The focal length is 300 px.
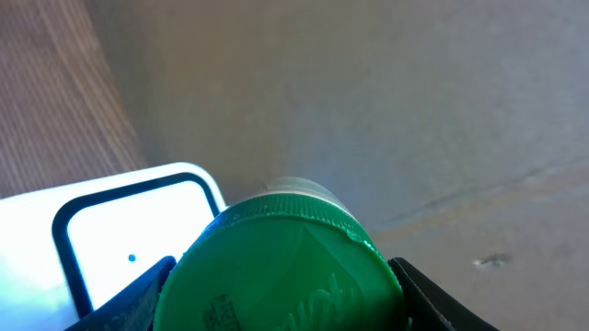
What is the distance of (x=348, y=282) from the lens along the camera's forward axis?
6.8 cm

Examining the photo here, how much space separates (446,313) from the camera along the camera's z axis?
0.06 metres

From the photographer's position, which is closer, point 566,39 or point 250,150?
point 566,39

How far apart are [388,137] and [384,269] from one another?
147mm

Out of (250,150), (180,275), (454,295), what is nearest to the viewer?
(180,275)

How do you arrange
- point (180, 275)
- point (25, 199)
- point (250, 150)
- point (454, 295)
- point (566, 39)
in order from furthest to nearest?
point (250, 150), point (454, 295), point (566, 39), point (25, 199), point (180, 275)

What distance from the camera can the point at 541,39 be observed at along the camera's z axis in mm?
167

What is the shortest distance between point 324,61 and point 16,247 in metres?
0.20

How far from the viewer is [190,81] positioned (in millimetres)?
267

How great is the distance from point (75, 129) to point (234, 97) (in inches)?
4.77

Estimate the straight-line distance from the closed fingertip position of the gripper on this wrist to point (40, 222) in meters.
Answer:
0.11

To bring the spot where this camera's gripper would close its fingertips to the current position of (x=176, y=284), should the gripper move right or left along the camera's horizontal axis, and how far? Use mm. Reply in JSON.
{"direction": "left", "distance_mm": 26}

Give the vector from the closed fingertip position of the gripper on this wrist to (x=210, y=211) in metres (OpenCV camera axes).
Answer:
(-0.049, -0.006, 0.085)

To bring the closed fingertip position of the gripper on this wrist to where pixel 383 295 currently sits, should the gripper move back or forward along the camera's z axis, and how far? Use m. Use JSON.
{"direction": "back", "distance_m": 0.025}

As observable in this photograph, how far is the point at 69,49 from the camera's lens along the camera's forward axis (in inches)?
9.72

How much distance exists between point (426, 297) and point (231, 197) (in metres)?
0.20

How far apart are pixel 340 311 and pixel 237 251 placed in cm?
2.8

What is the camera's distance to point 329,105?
218mm

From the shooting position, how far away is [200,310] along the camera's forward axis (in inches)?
2.63

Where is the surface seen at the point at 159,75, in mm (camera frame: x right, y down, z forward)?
(-125, -84, 280)

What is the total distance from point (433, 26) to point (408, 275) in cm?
17.0

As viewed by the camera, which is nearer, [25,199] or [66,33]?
[25,199]

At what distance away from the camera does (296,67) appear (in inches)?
8.91

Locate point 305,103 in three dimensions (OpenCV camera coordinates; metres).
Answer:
(0.010, -0.046, 0.225)

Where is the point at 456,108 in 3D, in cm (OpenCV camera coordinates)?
(10.3, -3.5, 18.6)

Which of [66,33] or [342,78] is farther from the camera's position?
[66,33]

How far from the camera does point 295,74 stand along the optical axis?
22.7cm
